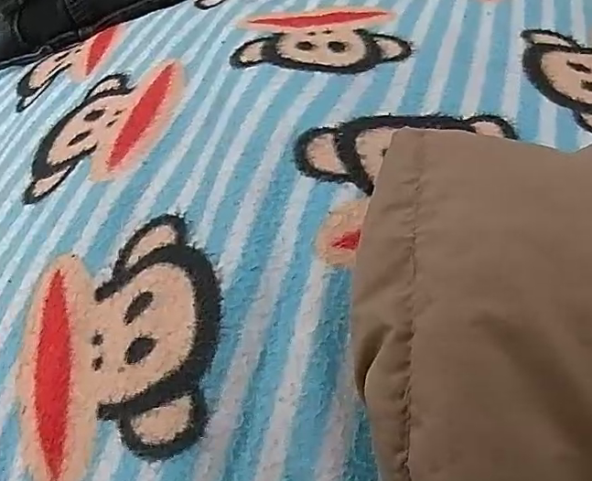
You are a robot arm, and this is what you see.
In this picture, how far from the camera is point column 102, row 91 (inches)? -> About 10.4 inches.
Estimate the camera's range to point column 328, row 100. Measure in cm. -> About 22.0 centimetres.
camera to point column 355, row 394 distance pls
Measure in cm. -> About 13.6 centimetres.
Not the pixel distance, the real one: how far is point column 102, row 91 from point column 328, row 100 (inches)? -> About 4.6 inches.
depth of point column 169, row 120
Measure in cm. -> About 23.0 centimetres.
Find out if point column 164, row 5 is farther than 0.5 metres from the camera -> No.
